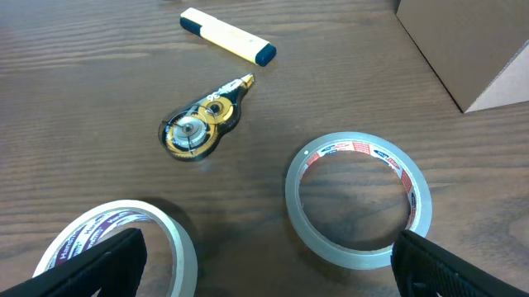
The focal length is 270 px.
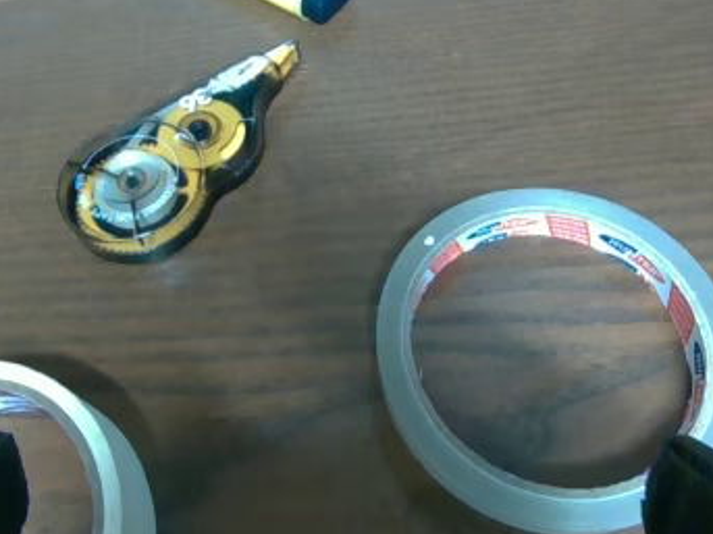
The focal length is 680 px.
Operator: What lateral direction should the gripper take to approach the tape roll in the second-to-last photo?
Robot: right
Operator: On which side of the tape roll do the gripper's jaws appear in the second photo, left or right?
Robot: left
